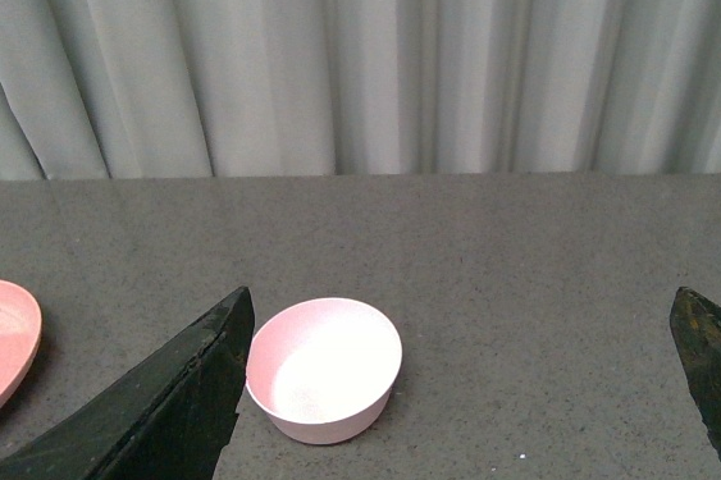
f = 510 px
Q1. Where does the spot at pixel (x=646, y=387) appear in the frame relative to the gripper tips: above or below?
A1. Below.

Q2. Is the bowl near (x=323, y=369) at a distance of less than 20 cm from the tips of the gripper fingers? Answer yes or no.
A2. No.

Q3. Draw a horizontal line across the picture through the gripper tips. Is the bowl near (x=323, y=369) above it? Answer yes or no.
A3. No.

